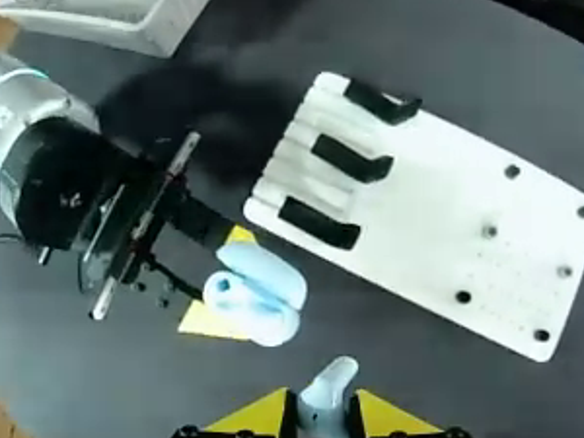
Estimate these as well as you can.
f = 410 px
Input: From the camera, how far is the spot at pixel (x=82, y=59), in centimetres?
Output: 45.3
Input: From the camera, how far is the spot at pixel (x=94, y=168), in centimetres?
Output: 21.2
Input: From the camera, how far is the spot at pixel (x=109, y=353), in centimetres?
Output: 36.2
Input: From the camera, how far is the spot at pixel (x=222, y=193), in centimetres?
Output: 37.6
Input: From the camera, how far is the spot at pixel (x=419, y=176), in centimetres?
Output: 34.2
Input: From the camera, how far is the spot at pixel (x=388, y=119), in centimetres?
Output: 34.8
